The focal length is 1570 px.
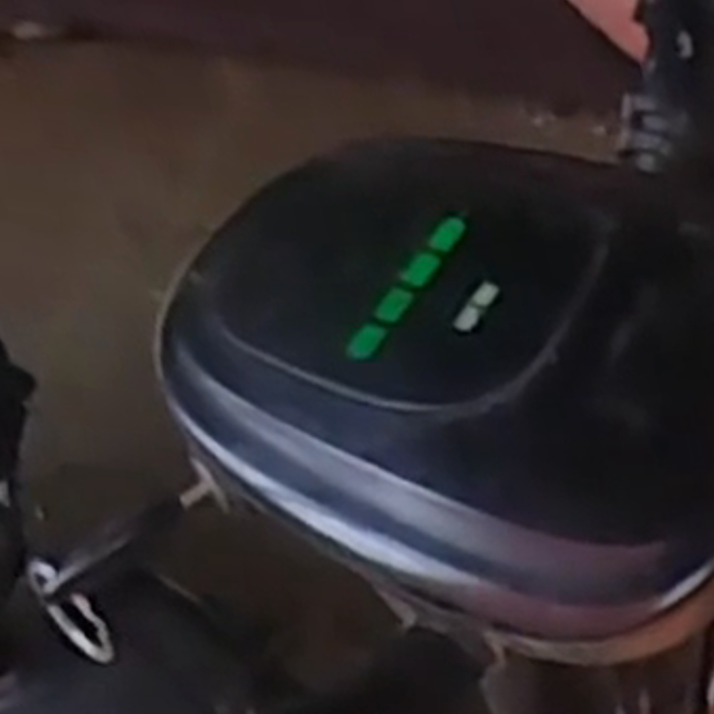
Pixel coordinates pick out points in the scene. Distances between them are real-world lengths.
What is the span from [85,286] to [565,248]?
140.2cm

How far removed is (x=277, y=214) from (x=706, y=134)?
0.119 metres

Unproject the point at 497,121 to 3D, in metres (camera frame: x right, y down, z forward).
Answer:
(0.168, -0.282, 1.878)

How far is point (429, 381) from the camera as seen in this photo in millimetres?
324

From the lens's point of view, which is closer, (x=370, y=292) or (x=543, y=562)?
(x=543, y=562)

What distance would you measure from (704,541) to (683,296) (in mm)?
53

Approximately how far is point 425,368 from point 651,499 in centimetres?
5.7

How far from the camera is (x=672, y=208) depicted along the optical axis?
34.1 cm

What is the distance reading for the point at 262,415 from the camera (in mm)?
336

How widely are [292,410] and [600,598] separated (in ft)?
0.252

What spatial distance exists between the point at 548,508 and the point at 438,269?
69 mm

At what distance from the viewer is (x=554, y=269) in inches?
13.14

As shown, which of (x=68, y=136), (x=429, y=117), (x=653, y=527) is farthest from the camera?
(x=68, y=136)

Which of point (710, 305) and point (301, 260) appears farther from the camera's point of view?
point (301, 260)

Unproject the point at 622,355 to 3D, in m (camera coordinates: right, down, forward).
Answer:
(0.053, 0.000, 0.313)

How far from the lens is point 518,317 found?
33.0 centimetres

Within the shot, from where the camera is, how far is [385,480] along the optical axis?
0.317 meters

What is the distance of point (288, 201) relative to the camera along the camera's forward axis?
36.9 cm

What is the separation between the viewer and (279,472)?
33.0cm

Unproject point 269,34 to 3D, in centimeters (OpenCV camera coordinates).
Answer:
(-10.1, -37.7, 185.9)

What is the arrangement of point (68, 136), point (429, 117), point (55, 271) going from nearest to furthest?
point (55, 271) < point (429, 117) < point (68, 136)

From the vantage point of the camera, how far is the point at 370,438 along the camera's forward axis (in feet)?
1.050

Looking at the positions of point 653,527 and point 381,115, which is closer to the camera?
point 653,527
